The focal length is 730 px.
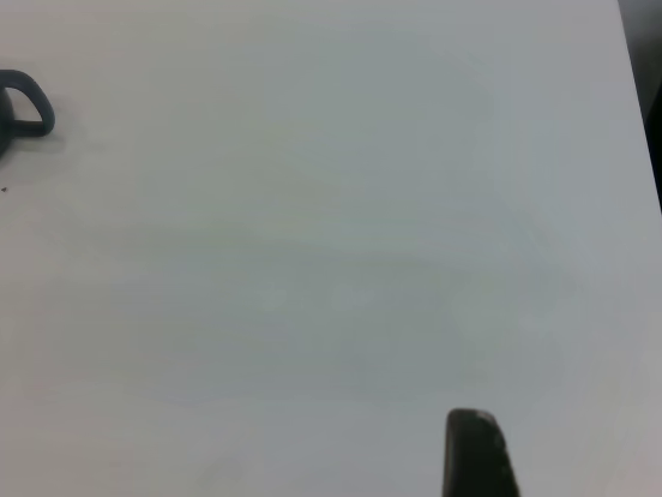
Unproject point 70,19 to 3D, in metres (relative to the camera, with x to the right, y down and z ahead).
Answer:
(-0.229, -0.201, 0.651)

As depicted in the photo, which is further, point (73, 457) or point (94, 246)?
point (94, 246)

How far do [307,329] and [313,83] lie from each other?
23.3 cm

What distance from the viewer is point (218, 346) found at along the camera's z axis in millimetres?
498

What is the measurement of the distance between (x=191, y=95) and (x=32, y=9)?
0.568 ft

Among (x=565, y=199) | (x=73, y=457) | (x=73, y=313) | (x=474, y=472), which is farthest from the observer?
(x=565, y=199)

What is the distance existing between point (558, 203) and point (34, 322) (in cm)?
39.9

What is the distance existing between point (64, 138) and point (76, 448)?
0.825 ft

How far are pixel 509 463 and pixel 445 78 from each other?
0.337 metres

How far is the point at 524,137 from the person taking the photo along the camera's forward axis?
0.614 meters

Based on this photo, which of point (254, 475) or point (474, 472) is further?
point (254, 475)

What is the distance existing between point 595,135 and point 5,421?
1.639 ft

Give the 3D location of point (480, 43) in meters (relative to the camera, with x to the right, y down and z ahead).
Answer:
(0.136, -0.186, 0.669)

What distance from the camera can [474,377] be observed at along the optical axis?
49.8 cm

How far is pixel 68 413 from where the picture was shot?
1.534 feet

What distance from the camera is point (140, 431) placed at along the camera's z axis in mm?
464

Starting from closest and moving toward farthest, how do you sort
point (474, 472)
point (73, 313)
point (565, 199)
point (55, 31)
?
point (474, 472), point (73, 313), point (565, 199), point (55, 31)

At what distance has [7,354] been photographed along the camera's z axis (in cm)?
48.6

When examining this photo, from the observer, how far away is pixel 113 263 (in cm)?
52.7

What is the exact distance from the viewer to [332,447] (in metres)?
0.466

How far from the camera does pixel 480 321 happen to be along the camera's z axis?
0.521 m

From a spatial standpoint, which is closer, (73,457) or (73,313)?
(73,457)

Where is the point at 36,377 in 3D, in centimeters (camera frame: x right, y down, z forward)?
(-19.2, 8.4, 47.9)
